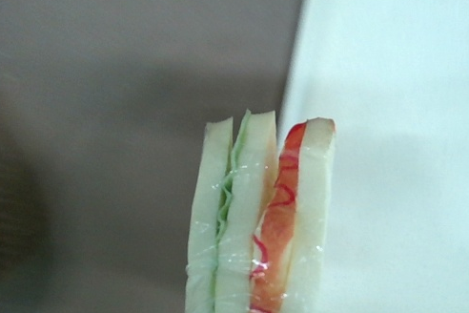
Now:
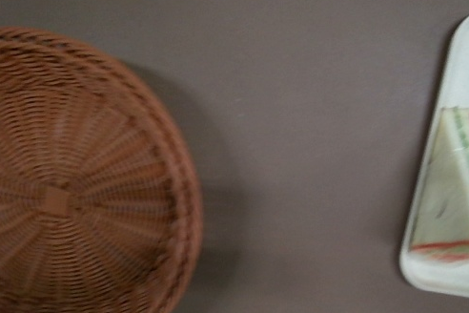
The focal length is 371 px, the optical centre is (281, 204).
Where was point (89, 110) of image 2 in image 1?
out of view
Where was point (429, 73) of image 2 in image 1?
[286, 16]
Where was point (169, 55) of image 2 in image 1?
out of view
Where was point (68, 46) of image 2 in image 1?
out of view
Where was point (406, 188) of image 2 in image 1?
hidden
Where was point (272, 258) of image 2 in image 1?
[91, 271]
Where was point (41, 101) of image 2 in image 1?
out of view
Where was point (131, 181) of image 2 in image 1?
out of view
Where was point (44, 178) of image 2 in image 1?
out of view
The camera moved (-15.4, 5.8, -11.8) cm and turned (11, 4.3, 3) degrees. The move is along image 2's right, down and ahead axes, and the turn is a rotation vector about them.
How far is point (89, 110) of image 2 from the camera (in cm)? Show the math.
Match in image 1: out of view, so can't triangulate
Depth ~ 34.0 cm
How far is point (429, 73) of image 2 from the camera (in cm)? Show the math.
Match in image 1: (286, 16)
Lens distortion: small
With the camera's turn undone = (286, 16) rotated by (-11, -4.3, -3) degrees = (251, 99)
Disparity in x = 251 - 429 = -178 px
Pixels from centre = 251 - 281 = -30 px
Depth = (focal length * move right - pixels from centre * move ahead) / disparity = (371 * (-15.4) - (-30) * (-11.8)) / (-178) = (-5713.4 - 354) / (-178) = -6067.4 / (-178) = 34.1 cm
